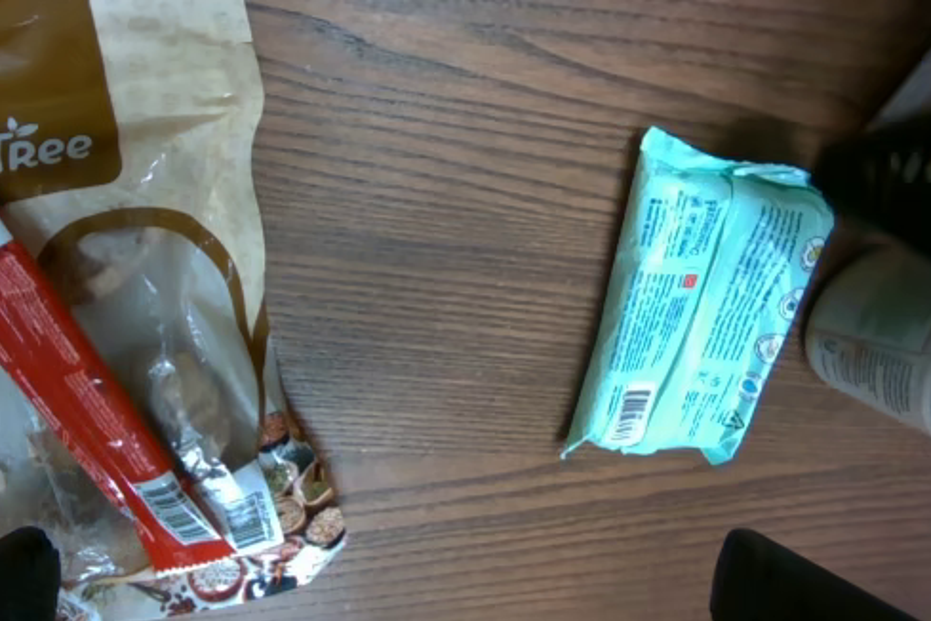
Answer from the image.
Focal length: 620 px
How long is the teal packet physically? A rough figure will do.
approx. 0.12 meters
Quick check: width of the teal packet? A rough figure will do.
approx. 0.07 meters
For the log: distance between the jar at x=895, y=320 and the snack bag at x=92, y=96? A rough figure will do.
approx. 0.29 meters
